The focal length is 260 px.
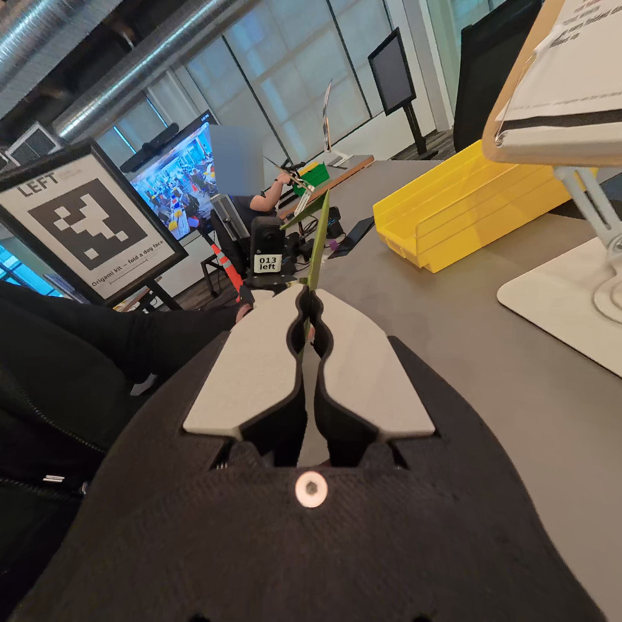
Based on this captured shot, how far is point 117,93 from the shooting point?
347.3 cm

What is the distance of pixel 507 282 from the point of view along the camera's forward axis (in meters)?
0.35

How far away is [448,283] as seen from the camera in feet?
1.33

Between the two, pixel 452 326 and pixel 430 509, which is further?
pixel 452 326

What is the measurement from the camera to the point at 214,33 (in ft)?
12.44

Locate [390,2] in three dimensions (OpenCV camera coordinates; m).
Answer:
(1.127, -4.376, 3.697)

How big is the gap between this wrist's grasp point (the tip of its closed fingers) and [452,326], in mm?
271

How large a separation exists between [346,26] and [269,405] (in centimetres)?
574.9

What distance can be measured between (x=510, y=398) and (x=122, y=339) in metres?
0.54

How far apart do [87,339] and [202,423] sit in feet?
1.51

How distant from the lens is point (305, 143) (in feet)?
15.11

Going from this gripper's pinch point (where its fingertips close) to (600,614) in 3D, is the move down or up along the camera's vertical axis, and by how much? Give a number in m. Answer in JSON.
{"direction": "down", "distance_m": 0.057}

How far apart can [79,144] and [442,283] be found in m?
0.80

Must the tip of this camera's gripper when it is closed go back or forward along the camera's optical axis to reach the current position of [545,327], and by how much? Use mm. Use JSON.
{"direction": "forward", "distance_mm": 127}

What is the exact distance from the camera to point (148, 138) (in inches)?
169.54

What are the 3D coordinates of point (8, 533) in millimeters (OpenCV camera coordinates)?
(-238, 175, 205)

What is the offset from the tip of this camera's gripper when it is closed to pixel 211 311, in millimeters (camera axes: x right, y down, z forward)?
(-175, 11, 316)

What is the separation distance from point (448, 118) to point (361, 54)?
5.534 feet

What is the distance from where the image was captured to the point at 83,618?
3.6 cm

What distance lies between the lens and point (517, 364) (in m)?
0.26

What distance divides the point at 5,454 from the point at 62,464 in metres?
0.04

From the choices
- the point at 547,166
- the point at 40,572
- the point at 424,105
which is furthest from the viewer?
the point at 424,105

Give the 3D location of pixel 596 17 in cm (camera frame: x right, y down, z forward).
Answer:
(21.7, -22.3, 19.8)

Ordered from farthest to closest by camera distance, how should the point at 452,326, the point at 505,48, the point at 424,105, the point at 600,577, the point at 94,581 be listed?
the point at 424,105, the point at 505,48, the point at 452,326, the point at 600,577, the point at 94,581

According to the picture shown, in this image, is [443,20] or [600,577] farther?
[443,20]

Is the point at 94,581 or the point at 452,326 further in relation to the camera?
the point at 452,326

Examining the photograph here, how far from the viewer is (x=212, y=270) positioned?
4.86 metres
